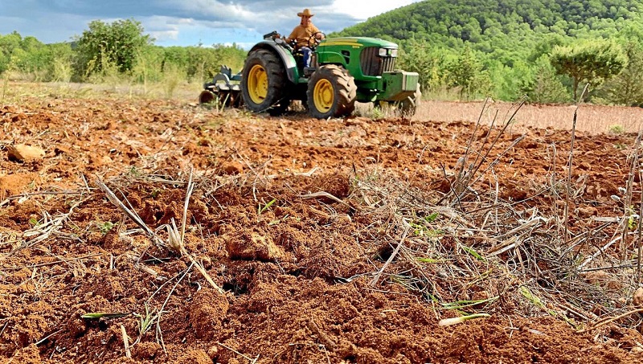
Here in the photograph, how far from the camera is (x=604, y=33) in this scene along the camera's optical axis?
36.1 meters

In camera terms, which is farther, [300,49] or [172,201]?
[300,49]

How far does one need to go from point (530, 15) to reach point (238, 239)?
46583 millimetres

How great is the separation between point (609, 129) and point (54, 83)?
13886 millimetres

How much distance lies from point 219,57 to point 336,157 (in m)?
20.6

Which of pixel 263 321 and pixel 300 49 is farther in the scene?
pixel 300 49

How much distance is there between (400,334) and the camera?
1915 mm

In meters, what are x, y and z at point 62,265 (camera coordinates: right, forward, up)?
(-1.28, 2.65, -0.41)

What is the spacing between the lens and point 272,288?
2.23 m

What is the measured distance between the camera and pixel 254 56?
11062 millimetres

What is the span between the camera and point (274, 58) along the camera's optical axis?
34.8ft

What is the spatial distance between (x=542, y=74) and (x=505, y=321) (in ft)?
66.4

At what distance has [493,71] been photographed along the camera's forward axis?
2642 centimetres

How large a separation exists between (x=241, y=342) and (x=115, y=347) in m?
0.49

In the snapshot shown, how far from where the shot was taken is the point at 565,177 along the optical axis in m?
4.60

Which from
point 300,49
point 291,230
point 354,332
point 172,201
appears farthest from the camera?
point 300,49

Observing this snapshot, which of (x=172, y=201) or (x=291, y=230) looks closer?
(x=291, y=230)

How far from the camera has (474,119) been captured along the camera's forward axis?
10.4 m

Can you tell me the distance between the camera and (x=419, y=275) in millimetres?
2328

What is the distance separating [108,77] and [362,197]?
51.8ft

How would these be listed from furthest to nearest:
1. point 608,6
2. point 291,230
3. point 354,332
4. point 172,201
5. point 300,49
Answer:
1. point 608,6
2. point 300,49
3. point 172,201
4. point 291,230
5. point 354,332

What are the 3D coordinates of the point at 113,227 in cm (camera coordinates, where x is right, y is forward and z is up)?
(-116, 299, -25)

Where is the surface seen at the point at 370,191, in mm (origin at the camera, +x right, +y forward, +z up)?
(286, 3164, -57)
